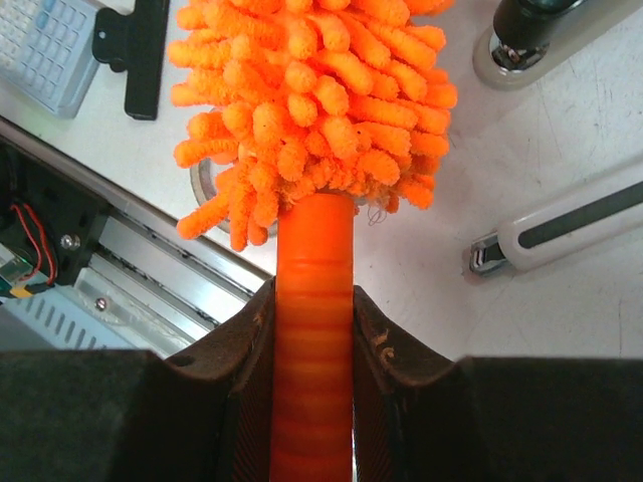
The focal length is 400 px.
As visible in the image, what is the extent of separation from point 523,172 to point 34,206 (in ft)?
1.080

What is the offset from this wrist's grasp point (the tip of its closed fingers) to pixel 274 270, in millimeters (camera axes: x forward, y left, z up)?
(99, 27, 2)

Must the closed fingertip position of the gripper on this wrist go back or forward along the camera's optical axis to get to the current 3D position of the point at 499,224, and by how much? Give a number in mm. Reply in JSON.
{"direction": "forward", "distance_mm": 56}

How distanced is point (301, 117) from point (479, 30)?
163mm

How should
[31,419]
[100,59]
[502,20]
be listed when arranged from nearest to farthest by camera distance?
[31,419], [502,20], [100,59]

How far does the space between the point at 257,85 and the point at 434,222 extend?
0.143 m

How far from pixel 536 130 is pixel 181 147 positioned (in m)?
0.179

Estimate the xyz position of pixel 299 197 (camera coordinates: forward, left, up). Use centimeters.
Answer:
(11.6, 0.6, 1.4)

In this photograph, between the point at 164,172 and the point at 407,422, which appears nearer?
the point at 407,422

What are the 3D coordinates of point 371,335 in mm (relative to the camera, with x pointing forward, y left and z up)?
(93, -12, -21)

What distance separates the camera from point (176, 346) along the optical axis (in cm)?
26.7

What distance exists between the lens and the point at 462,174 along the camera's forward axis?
0.709 feet

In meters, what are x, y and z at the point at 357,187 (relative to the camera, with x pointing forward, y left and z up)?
(0.119, -0.011, 0.017)

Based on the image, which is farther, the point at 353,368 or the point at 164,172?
the point at 164,172

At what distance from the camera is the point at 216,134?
114 mm

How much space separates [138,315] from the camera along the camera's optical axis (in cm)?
27.6

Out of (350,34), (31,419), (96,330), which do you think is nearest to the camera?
(31,419)

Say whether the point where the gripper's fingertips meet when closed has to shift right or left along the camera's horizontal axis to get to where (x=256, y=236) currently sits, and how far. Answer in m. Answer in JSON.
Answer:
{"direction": "left", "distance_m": 0.018}

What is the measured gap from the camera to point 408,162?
4.70 inches

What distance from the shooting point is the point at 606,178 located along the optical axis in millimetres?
190

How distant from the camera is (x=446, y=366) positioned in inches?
2.94

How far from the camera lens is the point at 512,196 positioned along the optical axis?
0.685 ft

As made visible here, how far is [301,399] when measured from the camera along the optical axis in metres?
0.109

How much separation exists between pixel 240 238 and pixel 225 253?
5.72 inches

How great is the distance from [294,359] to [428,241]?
133mm

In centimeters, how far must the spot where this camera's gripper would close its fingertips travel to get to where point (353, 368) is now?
4.4

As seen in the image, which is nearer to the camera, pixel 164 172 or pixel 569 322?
pixel 569 322
